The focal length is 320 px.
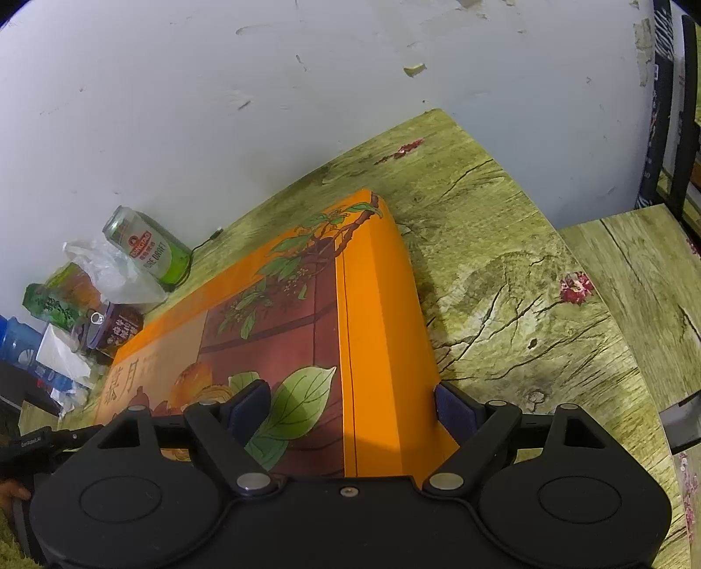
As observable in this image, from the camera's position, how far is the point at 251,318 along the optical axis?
0.659 ft

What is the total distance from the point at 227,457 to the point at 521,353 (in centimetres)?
18.6

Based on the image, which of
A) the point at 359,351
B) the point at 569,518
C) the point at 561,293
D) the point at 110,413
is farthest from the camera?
the point at 110,413

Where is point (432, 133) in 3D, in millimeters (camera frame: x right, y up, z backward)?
(101, 218, -359)

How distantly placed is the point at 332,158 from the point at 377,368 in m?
0.39

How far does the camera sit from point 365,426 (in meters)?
0.12

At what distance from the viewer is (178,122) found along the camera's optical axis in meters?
0.35

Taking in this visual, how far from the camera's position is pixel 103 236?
43.3cm

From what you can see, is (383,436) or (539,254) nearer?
(383,436)

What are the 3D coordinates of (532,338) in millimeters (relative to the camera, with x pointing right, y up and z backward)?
(118, -20, -191)

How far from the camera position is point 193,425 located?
0.08 metres

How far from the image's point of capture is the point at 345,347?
0.476 ft

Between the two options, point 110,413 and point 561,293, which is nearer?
point 561,293

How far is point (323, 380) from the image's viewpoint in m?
0.14

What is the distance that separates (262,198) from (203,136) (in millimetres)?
137

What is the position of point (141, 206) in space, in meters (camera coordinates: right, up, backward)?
(-0.342, 0.165, -0.437)

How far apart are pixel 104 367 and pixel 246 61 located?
613 millimetres

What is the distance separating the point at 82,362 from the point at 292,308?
60.1 cm

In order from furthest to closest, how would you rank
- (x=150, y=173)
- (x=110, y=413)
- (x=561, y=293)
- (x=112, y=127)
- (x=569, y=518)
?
(x=150, y=173) > (x=112, y=127) > (x=110, y=413) > (x=561, y=293) > (x=569, y=518)

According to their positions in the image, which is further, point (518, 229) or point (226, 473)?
point (518, 229)

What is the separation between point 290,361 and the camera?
159 mm

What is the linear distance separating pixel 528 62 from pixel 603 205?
1.288 feet

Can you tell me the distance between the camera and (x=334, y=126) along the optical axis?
1.309 feet
